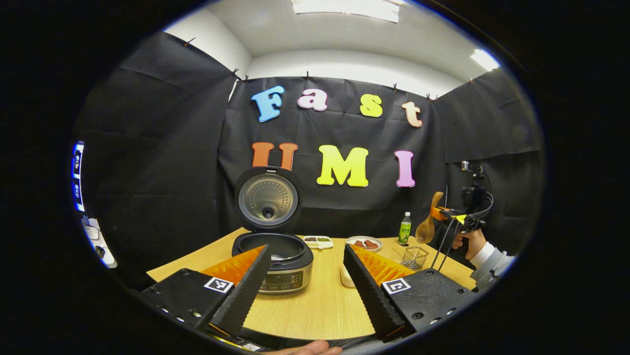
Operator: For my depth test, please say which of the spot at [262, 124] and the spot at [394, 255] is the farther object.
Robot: The farther one is the spot at [262, 124].
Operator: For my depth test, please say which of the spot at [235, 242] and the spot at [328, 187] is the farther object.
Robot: The farther one is the spot at [328, 187].
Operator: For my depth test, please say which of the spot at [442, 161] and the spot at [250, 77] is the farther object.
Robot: The farther one is the spot at [250, 77].
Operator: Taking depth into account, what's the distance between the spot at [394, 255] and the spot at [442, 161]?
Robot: Around 101.1 centimetres, point to point.
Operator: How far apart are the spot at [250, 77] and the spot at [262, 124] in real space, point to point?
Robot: Roughly 77.6 centimetres.
